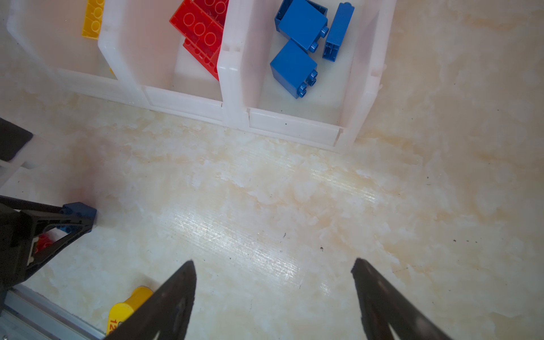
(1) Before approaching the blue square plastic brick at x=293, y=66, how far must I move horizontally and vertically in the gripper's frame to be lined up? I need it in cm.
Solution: Move 2.3 centimetres right and 8.3 centimetres up.
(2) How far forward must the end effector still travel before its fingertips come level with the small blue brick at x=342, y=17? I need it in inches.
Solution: 6.7 inches in the pointing direction.
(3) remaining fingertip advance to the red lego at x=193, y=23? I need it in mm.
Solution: Roughly 182 millimetres.
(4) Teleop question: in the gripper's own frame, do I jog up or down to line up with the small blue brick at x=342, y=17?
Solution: The gripper should go up.
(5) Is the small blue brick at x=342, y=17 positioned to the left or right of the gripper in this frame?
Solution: Right, that's it.
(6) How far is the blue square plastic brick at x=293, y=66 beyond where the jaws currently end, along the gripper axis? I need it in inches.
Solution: Approx. 6.1 inches.
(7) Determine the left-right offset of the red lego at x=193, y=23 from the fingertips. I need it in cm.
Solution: Looks like 8.3 centimetres left.
